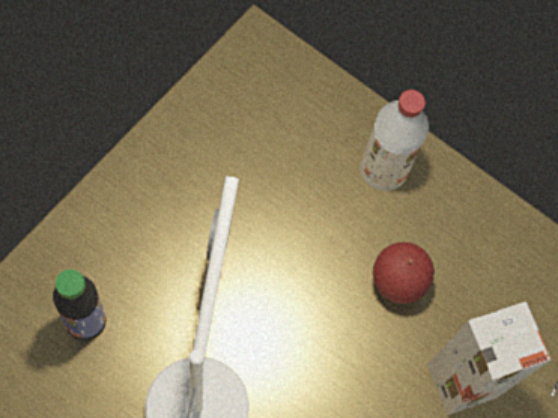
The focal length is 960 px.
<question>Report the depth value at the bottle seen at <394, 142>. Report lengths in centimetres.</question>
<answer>116.9</answer>
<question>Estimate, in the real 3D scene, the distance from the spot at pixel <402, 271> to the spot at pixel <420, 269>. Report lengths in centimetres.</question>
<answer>2.3</answer>
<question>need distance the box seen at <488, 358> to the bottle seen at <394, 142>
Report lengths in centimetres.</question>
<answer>30.6</answer>
